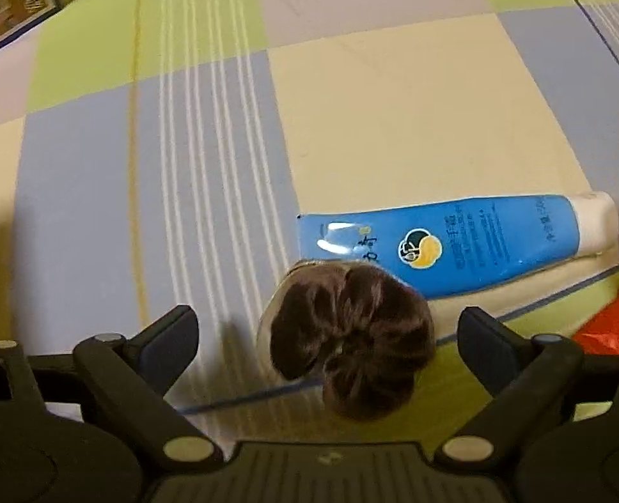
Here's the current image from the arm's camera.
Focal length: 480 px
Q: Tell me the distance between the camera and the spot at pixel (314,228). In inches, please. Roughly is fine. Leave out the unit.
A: 8
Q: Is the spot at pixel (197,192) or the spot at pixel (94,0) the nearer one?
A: spot at pixel (197,192)
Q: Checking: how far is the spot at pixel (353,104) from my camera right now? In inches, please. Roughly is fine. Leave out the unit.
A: 9
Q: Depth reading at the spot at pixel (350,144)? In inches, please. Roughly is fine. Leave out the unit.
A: 9
